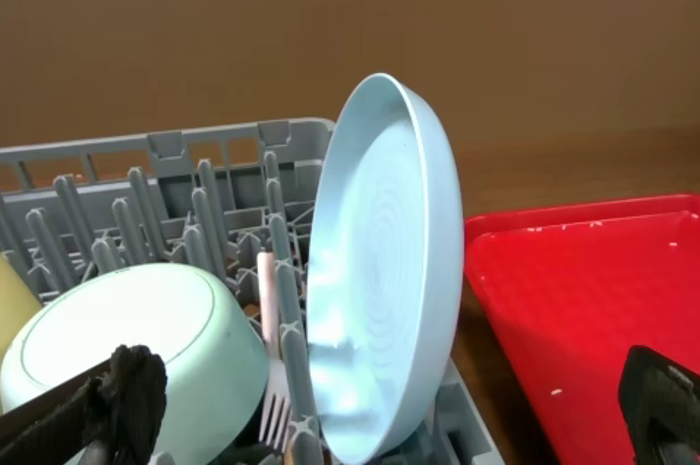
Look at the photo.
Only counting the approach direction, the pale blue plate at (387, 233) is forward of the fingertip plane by 0.163 meters.
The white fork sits 0.235 meters from the camera.
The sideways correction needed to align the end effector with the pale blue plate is 0.003 meters left.
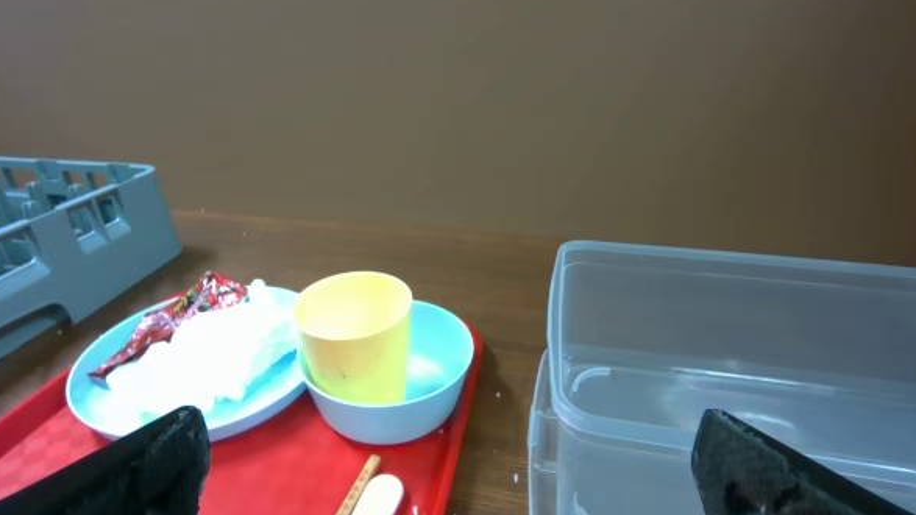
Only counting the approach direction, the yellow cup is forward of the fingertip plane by 0.225 meters.
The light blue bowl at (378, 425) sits 0.310 meters from the camera.
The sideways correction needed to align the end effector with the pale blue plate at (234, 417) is 0.151 meters left.
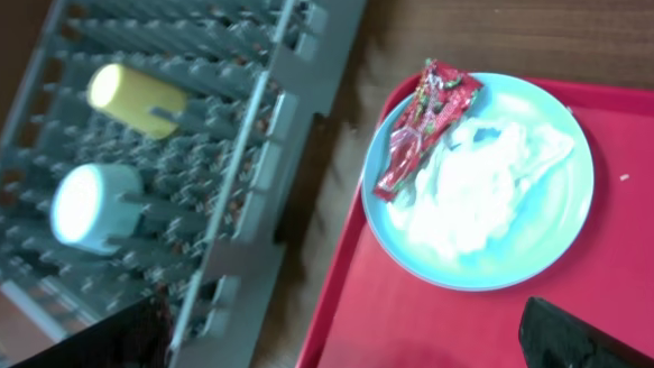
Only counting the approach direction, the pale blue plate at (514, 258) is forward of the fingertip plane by 0.166 meters.
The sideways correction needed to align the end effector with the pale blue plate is 0.133 meters right.
